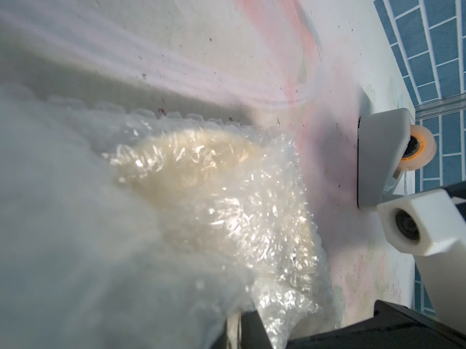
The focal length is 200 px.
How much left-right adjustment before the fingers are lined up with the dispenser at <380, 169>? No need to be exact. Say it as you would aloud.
right: seventeen centimetres

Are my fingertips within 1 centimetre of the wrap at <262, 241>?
no

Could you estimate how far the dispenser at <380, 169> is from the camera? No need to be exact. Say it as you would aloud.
twenty-three centimetres

